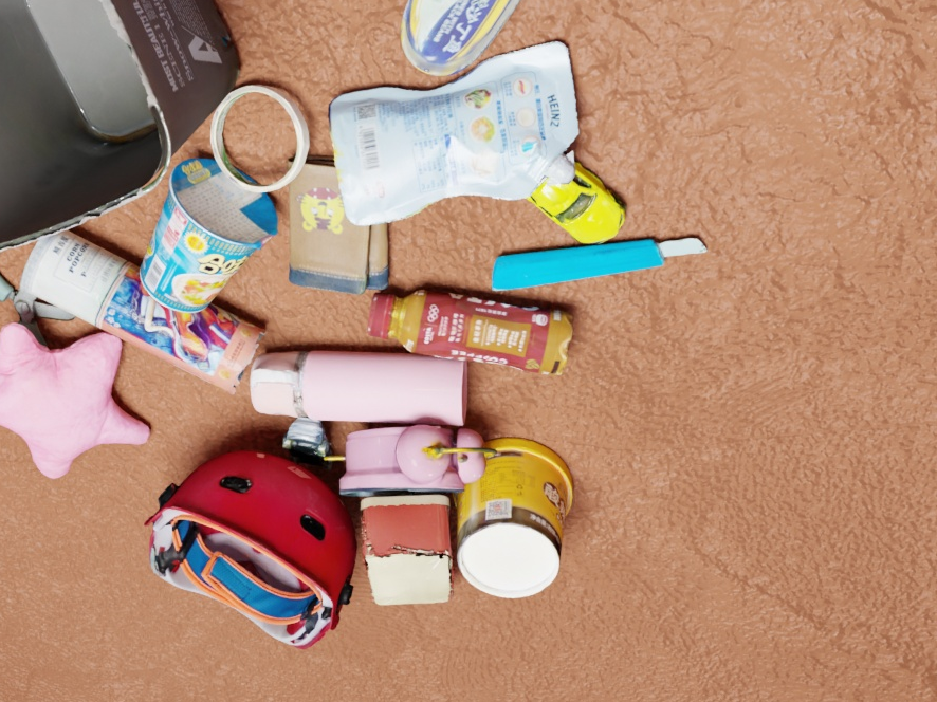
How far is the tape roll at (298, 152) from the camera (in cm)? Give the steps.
Opposite edges: (259, 84), (259, 192)
True size across the line of sight ≈ 8.9 cm
Apparent size = 192 − 84 = 108 px
Focal length ≈ 970 px
Depth = focal length × true size / apparent size = 970 × 8.9 / 108 = 79.9 cm
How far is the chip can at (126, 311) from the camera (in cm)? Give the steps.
Opposite edges: (28, 257), (253, 358)
True size across the line of sight ≈ 22.8 cm
Apparent size = √((253 − 28)² + (358 − 257)²) = 247 px
Depth = focal length × true size / apparent size = 970 × 22.8 / 247 = 89.5 cm
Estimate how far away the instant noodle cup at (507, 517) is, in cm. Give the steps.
Opposite edges: (514, 437), (514, 598)
True size across the line of sight ≈ 15.4 cm
Apparent size = 598 − 437 = 161 px
Depth = focal length × true size / apparent size = 970 × 15.4 / 161 = 92.8 cm
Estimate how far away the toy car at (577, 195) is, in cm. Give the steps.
Opposite edges: (545, 176), (613, 237)
True size across the line of sight ≈ 7.4 cm
Apparent size = √((613 − 545)² + (237 − 176)²) = 91 px
Depth = focal length × true size / apparent size = 970 × 7.4 / 91 = 78.9 cm
